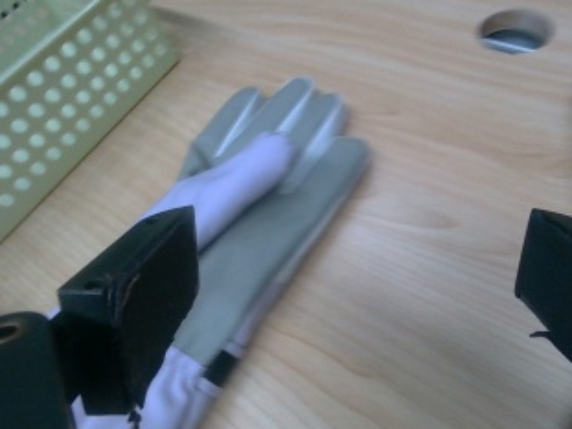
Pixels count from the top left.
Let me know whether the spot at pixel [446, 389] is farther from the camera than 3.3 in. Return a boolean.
True
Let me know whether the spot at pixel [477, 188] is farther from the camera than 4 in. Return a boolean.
True
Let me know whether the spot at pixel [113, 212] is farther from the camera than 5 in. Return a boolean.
True
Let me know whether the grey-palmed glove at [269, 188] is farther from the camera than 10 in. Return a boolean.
False
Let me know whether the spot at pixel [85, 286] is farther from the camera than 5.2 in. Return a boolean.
False
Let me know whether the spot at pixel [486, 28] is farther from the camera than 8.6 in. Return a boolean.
True
